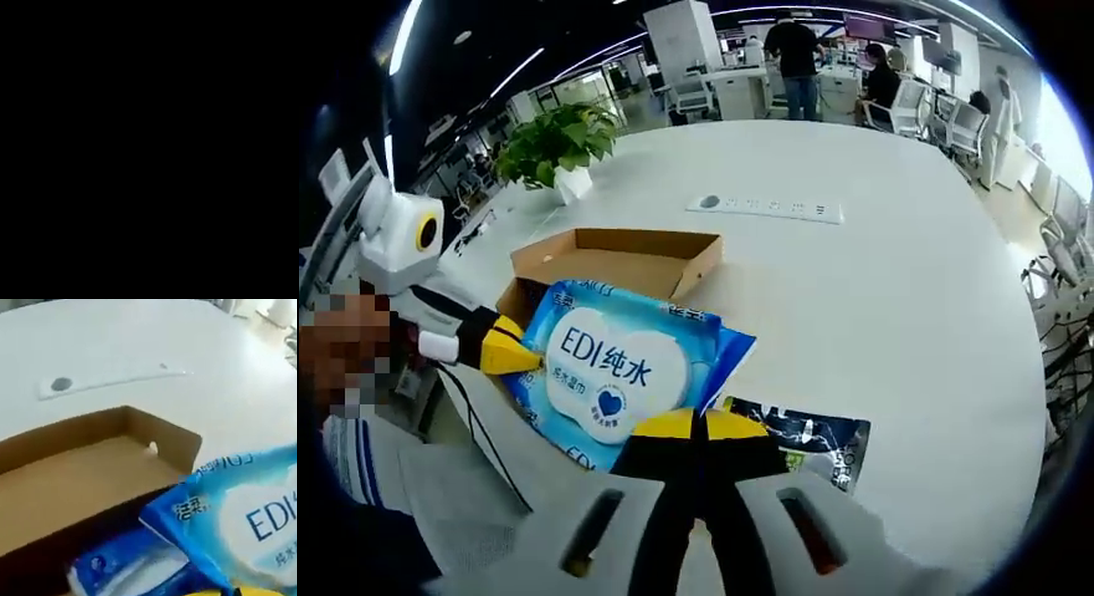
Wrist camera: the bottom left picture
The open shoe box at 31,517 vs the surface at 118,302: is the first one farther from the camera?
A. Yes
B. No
B
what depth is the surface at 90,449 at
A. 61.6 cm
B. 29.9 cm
B
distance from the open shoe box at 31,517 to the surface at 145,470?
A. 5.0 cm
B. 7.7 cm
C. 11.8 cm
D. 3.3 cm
C
